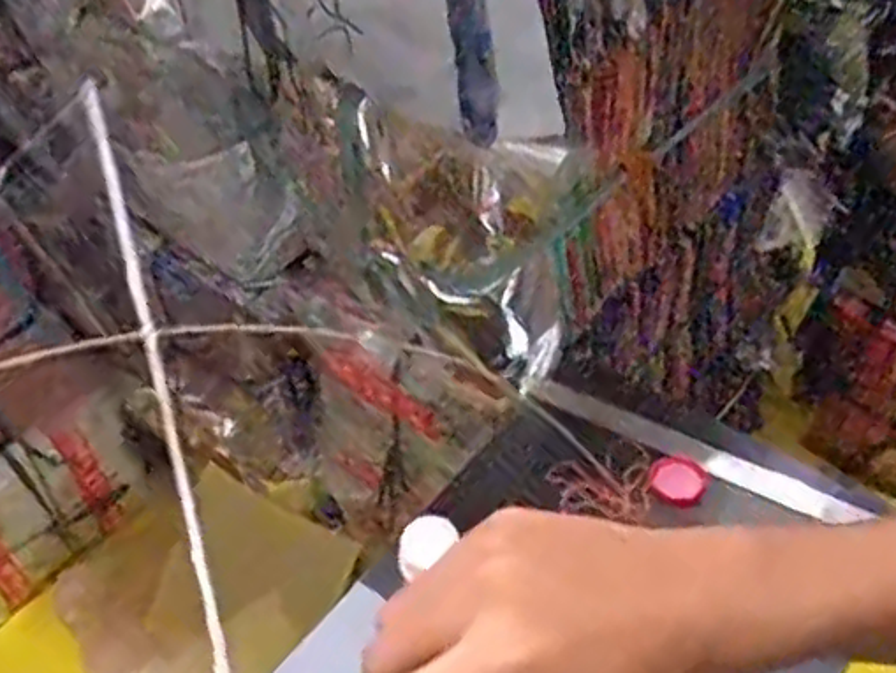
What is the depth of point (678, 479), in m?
0.965
